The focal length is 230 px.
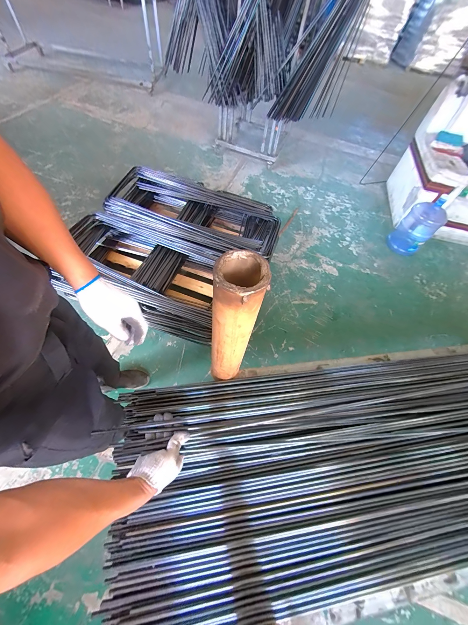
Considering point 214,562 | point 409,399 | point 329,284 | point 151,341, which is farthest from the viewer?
point 329,284

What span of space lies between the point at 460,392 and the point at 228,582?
34.38 inches

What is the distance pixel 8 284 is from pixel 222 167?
250.5cm

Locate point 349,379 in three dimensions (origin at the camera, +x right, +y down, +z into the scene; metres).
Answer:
(0.386, 0.222, 0.781)

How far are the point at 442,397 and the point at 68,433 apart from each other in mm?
1080

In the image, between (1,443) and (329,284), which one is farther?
(329,284)

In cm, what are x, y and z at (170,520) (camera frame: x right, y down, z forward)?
(-15.5, 51.0, 57.6)

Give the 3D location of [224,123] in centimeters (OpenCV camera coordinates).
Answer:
(-9.0, -183.0, 227.4)

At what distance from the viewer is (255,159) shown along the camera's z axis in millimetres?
2304

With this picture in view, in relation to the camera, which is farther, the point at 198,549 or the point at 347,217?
the point at 347,217

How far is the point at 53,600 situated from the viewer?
34.17 inches

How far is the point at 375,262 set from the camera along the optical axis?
5.945 feet

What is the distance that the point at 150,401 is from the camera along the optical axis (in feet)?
2.236

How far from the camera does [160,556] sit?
1.742ft

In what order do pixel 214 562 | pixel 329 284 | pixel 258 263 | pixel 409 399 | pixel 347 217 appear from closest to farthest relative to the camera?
pixel 258 263
pixel 214 562
pixel 409 399
pixel 329 284
pixel 347 217

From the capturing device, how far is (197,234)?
4.759 ft

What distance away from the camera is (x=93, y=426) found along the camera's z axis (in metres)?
0.631

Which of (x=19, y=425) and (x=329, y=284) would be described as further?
(x=329, y=284)

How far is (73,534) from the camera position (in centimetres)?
32.9

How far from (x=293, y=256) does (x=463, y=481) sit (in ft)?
4.802

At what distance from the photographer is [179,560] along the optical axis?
53.6 cm

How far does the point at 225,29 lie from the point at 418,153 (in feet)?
5.374

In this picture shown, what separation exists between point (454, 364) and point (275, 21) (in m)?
2.123
